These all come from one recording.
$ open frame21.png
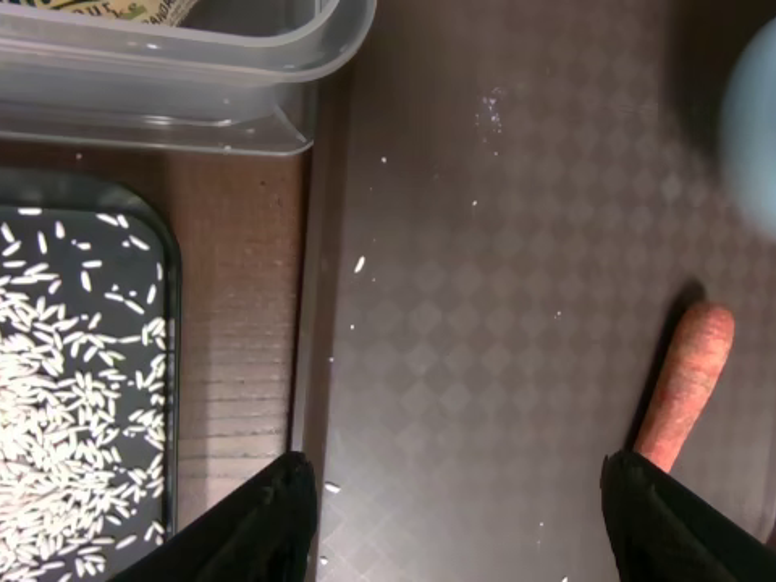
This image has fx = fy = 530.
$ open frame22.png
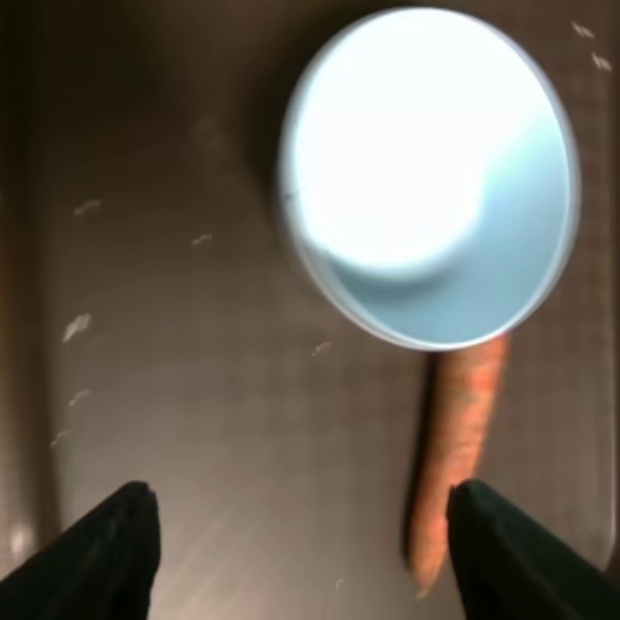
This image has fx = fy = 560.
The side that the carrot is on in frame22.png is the right.
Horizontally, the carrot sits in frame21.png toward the right.
